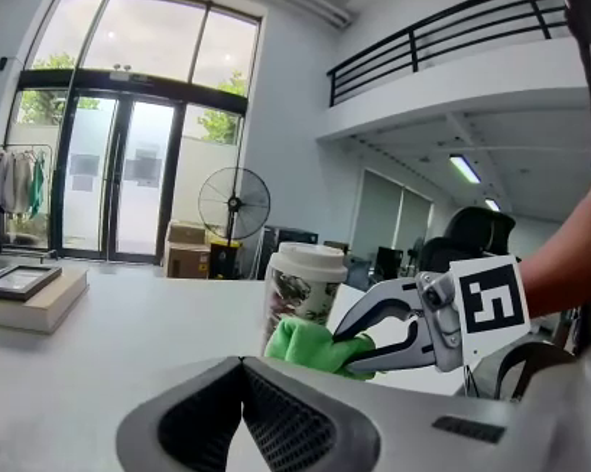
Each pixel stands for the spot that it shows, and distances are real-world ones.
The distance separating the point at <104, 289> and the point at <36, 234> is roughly 3.3 meters.
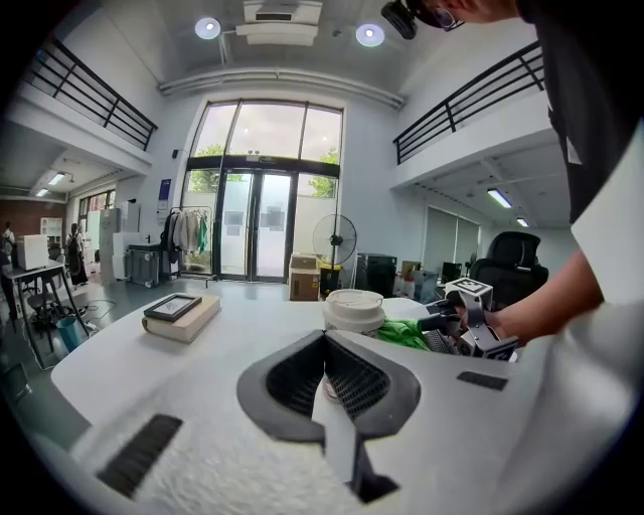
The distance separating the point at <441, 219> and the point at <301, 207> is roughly 3.8 meters.
